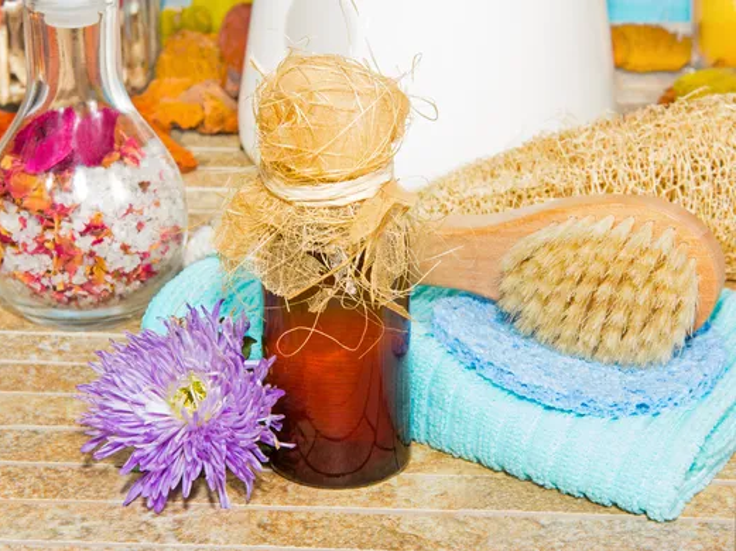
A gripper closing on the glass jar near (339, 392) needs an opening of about 47 mm.
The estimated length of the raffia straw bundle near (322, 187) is 86 mm.
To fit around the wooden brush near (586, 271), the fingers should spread 59 mm.
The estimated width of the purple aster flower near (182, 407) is 69 mm.
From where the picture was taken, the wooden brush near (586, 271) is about 681 mm away.
